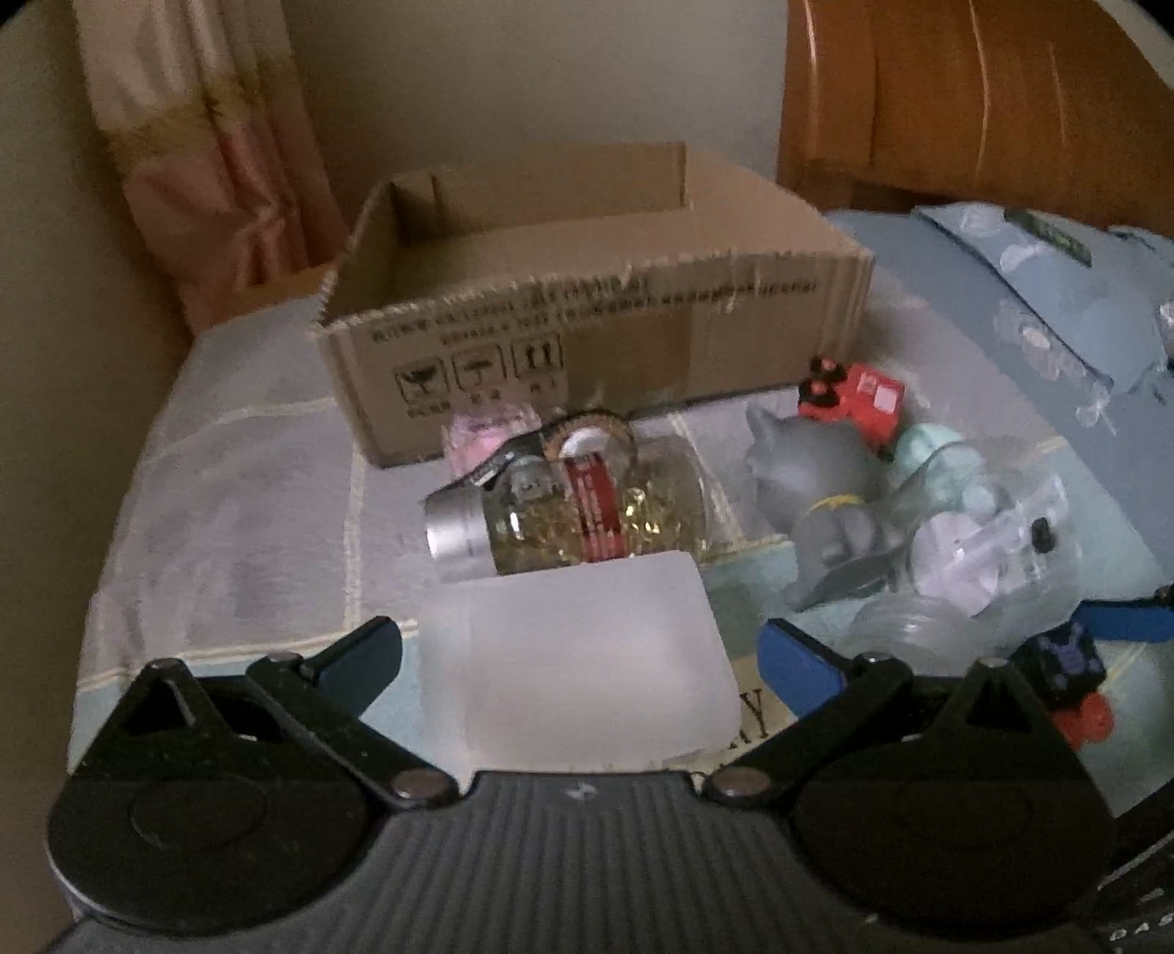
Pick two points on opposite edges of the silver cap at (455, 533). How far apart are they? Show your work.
True size ≈ 2.0 cm
Edges: (428, 539), (488, 528)
Apparent size = √((488 − 428)² + (539 − 528)²) = 61 px
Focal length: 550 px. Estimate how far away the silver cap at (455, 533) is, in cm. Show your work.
Depth = focal length × true size / apparent size = 550 × 2.0 / 61 = 18.0 cm
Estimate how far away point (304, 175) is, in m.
0.532
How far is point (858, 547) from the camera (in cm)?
15.6
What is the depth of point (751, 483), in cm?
22.8
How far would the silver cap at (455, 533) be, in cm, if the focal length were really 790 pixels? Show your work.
Depth = focal length × true size / apparent size = 790 × 2.0 / 61 = 25.9 cm
